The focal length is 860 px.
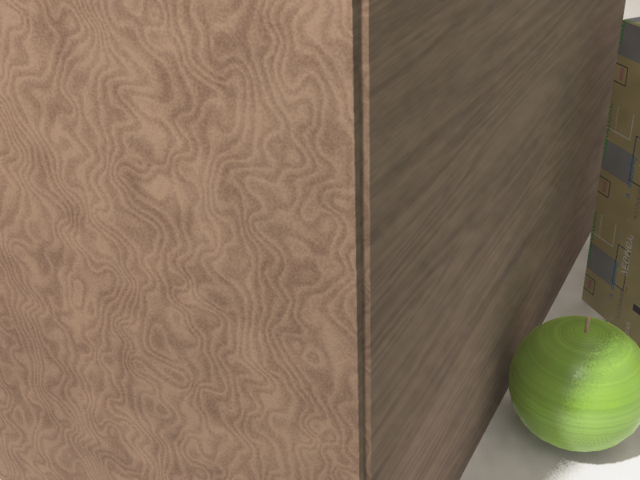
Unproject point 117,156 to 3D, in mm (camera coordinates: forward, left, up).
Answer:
(327, 77, 32)

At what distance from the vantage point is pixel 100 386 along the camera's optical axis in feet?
1.331

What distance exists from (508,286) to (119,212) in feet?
0.803

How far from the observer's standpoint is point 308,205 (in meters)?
0.292

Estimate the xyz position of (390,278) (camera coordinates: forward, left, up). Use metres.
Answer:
(0.317, -0.026, -0.014)

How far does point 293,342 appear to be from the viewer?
1.074 feet

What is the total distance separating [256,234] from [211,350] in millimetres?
67

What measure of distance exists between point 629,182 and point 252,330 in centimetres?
32.7

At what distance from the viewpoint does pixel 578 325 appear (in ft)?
1.610

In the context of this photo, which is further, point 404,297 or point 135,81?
point 404,297

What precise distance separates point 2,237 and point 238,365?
0.128 meters

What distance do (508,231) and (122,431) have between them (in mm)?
225

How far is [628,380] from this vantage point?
0.468m

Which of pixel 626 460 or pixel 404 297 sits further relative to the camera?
pixel 626 460

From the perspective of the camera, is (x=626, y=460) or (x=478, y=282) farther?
(x=626, y=460)

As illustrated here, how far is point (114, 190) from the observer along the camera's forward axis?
336 mm

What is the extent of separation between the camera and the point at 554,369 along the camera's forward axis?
47.3cm

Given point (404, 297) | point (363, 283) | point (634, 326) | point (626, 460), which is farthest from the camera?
point (634, 326)

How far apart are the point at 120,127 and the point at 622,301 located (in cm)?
40.3

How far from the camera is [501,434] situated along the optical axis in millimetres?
521

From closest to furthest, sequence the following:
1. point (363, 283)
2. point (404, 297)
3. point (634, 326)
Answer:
point (363, 283)
point (404, 297)
point (634, 326)

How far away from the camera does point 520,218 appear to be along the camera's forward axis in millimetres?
483

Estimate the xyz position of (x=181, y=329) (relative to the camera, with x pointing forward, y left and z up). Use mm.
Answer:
(357, 58, -37)
